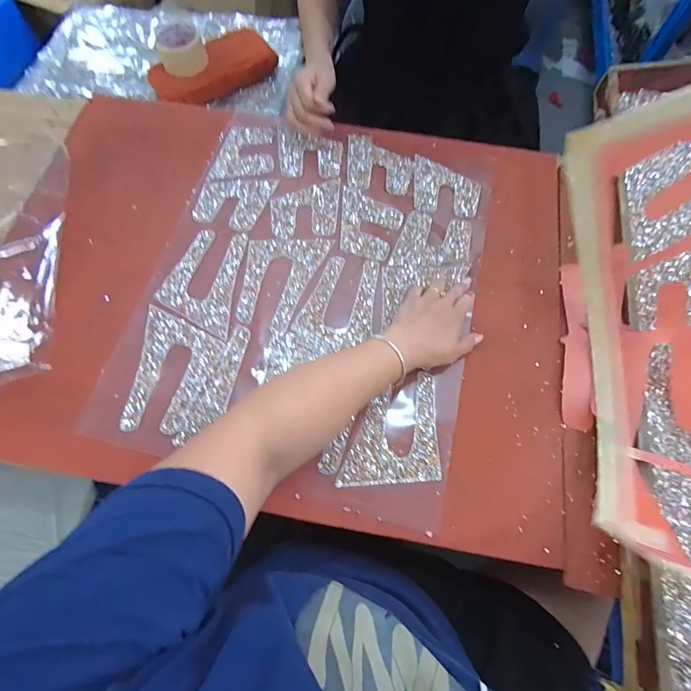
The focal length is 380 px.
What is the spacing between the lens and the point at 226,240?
0.55m

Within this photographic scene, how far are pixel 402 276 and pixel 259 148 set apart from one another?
1.050ft

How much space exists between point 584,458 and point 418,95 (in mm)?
700

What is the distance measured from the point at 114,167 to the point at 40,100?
0.24m

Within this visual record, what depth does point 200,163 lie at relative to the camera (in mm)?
638

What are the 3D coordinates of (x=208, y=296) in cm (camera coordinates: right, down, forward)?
(-18.6, -6.8, 52.0)

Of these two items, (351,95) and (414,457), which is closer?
(414,457)

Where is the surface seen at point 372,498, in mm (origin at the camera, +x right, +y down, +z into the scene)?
(31, 174, 434)

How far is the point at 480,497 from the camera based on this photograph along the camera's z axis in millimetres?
434

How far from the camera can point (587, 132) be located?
0.36 metres

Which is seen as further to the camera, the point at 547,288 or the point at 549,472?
the point at 547,288

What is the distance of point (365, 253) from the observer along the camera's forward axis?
545 millimetres

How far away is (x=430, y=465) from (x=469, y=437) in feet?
0.19

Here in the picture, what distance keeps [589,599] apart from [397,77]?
3.013 feet

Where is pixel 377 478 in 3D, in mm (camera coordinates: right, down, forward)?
(37, 154, 440)

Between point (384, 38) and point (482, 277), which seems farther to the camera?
point (384, 38)

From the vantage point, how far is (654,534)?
1.055 ft

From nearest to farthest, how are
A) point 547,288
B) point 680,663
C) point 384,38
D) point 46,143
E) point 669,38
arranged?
point 680,663
point 547,288
point 46,143
point 384,38
point 669,38

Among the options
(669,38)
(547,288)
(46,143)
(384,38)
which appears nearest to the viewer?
(547,288)

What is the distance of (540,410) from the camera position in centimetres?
46.9

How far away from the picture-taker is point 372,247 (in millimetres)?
548

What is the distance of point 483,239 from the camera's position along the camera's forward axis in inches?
21.60

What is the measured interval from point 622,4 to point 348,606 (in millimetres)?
2276
